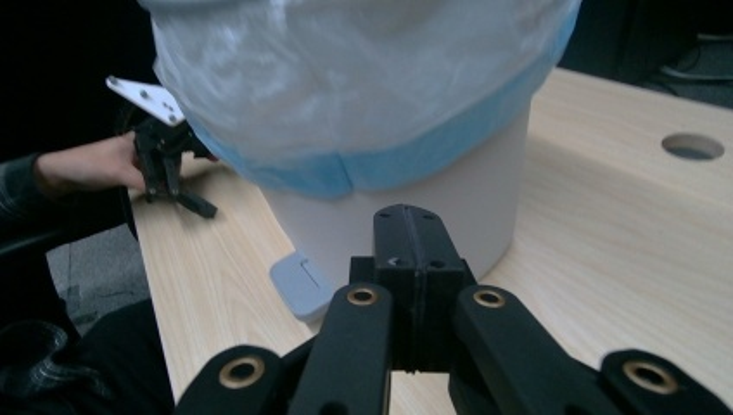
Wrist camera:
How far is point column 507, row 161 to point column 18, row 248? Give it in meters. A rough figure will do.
0.50 meters

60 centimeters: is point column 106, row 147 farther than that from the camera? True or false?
false

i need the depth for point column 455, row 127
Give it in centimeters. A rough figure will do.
17 centimeters

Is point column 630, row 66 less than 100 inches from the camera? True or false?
true

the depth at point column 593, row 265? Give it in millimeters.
294 millimeters

